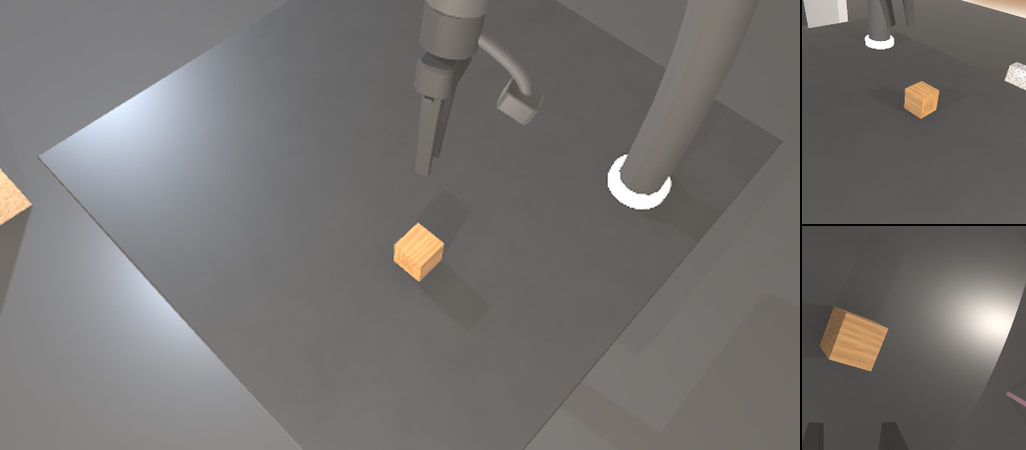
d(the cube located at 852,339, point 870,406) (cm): 12.6
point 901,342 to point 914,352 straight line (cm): 2.5
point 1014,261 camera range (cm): 40.7
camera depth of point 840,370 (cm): 28.4
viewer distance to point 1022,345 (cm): 199.9
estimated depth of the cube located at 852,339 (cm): 23.2
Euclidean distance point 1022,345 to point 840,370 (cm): 199.5
